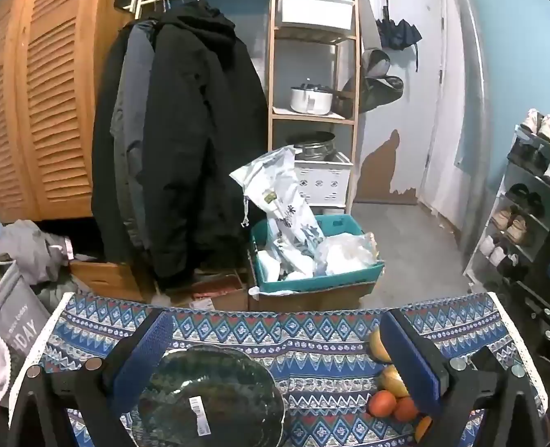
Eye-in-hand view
**Question:** how far away is the spot at pixel 67,297 from the camera in this shot
Use metres.
**Answer:** 0.444

**Question:** Tell me whether the empty plate @ 207,416 is closer to the camera than the spot at pixel 73,143. True or false?
**Answer:** true

**Question:** Quick one: the spot at pixel 314,421 nearer the lens than the spot at pixel 384,358? True or false?
**Answer:** true

**Question:** Check whether the spot at pixel 443,127 lies at a greater depth than the spot at pixel 393,53. True or false?
**Answer:** true

